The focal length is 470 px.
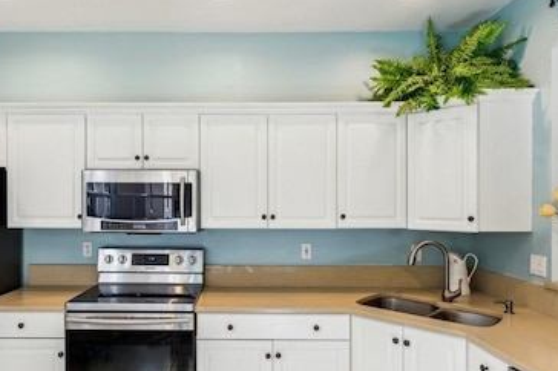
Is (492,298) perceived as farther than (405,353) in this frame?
Yes

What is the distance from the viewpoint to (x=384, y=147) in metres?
3.19

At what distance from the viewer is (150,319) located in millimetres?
2646

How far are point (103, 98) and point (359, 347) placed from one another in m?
2.44

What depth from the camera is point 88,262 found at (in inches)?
130

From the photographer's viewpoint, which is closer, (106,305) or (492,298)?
(106,305)

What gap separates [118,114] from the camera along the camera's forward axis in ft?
10.1

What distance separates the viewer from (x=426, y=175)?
3052 mm

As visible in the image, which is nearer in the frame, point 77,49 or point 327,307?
point 327,307

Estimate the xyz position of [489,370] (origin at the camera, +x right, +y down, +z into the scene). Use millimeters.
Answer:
(913, 813, 2136)

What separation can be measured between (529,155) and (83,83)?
9.73 feet

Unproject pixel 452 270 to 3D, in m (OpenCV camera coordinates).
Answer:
(1.09, 0.54, 3.09)

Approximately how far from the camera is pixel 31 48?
3.34m

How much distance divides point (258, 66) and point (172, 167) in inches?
39.6

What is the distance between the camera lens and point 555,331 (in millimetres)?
2362

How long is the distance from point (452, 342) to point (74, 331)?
2049 mm

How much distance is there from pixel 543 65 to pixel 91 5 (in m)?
2.69

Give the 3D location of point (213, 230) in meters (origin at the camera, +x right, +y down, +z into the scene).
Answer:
(-0.48, 0.33, 3.39)

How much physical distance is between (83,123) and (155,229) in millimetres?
870

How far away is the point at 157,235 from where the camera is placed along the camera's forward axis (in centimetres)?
334

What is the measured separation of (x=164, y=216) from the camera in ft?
9.77
